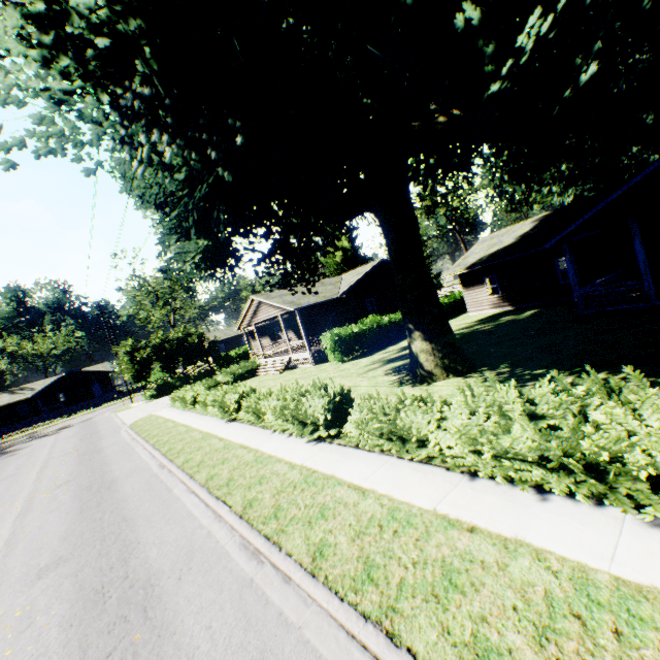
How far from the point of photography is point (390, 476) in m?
6.65

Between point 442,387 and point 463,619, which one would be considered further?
point 442,387

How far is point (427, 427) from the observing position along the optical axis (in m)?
7.07

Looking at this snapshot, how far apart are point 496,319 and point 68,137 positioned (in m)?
22.2

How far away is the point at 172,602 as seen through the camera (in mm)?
5180

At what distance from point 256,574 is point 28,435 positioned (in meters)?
47.6

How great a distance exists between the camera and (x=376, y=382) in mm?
14680

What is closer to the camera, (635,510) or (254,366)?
(635,510)

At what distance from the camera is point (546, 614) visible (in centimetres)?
332

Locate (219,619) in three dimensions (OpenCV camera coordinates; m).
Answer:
(-1.55, 4.04, 4.61)

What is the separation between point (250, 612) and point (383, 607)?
195cm

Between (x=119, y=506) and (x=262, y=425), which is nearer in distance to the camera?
(x=119, y=506)

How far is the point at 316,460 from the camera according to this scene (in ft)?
27.7

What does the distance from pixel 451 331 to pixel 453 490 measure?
7522 millimetres

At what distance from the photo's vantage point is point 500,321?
20047 mm

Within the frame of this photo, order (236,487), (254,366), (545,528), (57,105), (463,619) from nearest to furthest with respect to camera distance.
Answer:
(463,619) → (545,528) → (236,487) → (57,105) → (254,366)

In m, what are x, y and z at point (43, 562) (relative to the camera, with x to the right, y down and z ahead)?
(-6.65, 5.40, 7.66)

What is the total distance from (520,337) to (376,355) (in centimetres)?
863

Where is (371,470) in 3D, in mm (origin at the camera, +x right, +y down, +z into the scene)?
(899, 3031, 7105)

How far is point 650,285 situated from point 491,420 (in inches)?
491

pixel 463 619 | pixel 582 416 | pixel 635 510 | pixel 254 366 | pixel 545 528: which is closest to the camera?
pixel 463 619

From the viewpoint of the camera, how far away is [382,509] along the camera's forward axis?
5699 millimetres

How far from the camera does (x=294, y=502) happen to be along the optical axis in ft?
22.2
